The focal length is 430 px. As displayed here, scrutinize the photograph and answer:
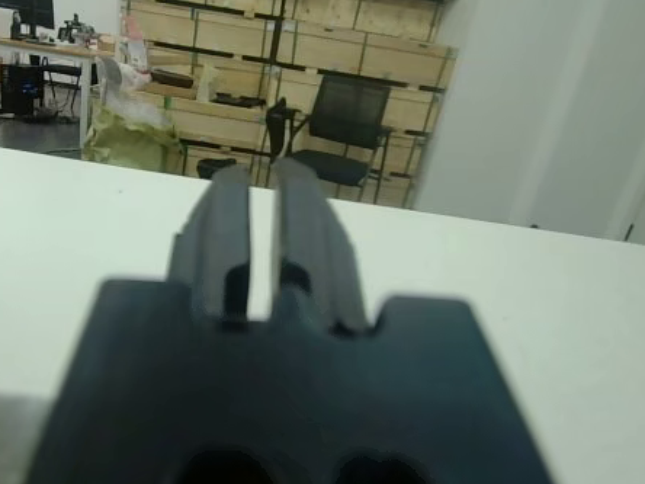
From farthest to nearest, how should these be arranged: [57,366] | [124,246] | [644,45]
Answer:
[644,45] > [124,246] > [57,366]

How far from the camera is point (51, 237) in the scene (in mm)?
377

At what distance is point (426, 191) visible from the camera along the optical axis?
8.894 feet

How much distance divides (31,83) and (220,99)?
218.4 centimetres

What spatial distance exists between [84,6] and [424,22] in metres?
2.836

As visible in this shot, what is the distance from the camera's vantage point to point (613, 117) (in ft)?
7.829

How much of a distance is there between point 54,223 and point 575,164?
268.3 centimetres

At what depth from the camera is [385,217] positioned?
0.649 metres

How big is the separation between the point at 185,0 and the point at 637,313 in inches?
110.79

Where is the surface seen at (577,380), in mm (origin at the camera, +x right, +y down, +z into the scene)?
(189, 103, 359)

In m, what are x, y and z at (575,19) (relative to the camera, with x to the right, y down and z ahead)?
(1.286, -1.138, 2.288)

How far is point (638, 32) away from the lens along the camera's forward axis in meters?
2.244

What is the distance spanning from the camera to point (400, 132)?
2.724m

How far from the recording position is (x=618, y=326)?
46.1 centimetres

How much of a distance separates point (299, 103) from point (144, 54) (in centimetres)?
101.5

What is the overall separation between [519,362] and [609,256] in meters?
0.408

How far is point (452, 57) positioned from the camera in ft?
8.337

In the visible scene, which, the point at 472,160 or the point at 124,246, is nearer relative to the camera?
the point at 124,246

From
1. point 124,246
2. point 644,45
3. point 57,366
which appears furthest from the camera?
point 644,45

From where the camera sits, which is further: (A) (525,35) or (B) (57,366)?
(A) (525,35)

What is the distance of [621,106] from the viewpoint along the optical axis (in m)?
2.365

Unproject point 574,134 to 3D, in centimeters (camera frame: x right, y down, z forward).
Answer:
(133.3, -58.0, 245.3)

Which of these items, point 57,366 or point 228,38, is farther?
point 228,38
